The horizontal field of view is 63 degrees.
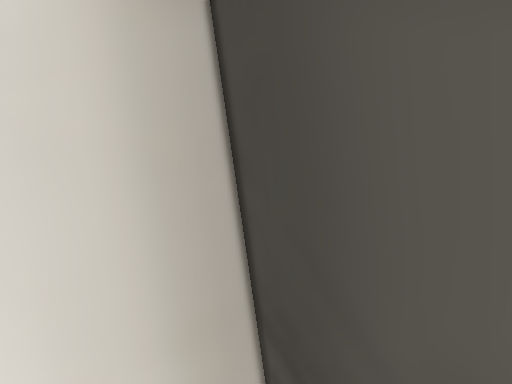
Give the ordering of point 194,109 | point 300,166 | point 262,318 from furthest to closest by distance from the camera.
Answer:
point 262,318 > point 194,109 > point 300,166

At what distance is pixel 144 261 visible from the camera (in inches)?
10.24

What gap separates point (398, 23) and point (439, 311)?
0.104 metres

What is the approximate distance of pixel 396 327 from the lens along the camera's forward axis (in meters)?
0.176

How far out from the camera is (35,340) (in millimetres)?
234

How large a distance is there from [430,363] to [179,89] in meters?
0.200

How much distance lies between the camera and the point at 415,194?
153mm

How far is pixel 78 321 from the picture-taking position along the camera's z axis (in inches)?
9.62

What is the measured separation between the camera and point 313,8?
0.181m

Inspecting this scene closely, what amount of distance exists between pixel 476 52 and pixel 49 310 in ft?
0.786

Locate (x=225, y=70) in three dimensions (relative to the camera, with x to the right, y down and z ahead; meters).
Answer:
(-0.019, -0.077, 0.266)

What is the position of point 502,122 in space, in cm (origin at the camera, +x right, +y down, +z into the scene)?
(7.1, -2.0, 12.0)

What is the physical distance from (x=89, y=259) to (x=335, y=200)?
0.147 m

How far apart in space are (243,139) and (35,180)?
12.1 centimetres

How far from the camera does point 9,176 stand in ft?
0.728

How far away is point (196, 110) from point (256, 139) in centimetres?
4.8

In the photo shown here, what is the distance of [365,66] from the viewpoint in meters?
0.162

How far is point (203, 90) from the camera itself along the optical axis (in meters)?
0.269

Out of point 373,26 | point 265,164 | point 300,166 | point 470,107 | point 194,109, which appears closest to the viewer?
point 470,107

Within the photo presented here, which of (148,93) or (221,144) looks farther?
(221,144)

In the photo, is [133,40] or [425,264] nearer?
[425,264]

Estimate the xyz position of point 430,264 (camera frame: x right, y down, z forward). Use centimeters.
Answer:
(6.4, 2.6, 15.3)

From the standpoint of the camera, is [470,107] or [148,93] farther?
[148,93]
